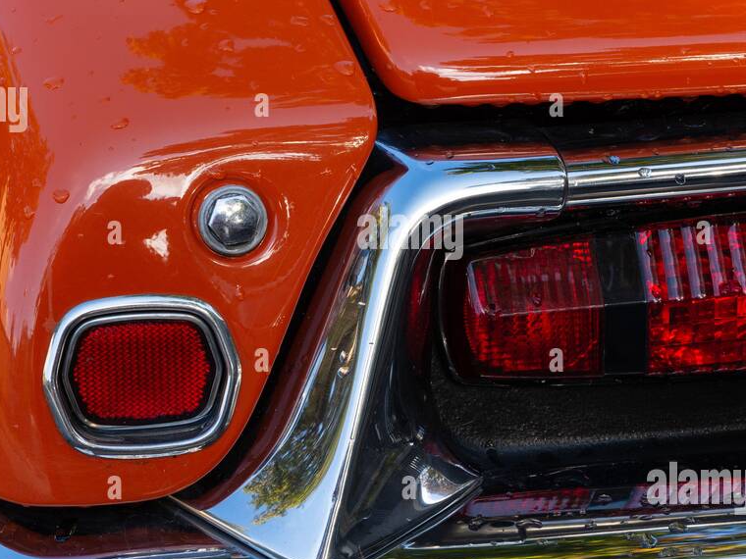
Could you work out the distance between the red tail light lens near (645,299) and the chrome tail light surround near (140,433)? Answer: 26.4 cm.
Please tell me the depth of the chrome tail light surround near (140,433) as seen from the camera. Answer: 90.4 cm.
What's the distance to the chrome trim strip near (362,372) from the camera position? Answer: 91.1 cm.
Say the depth of the red tail light lens near (645,299). Answer: 95.5 cm.
What's the 3D distance the spot at pixel (706,490) to the chrome trim strip near (362,372)? Answer: 19.4 cm.
Give the depth of the spot at pixel (240,165) relative to the camera. Answer: 88.6 cm.
What's the depth to the spot at pixel (74,167)? Answer: 87.4 cm.
Estimate the distance from the camera to the spot at pixel (706,490). Answer: 96.4 cm.
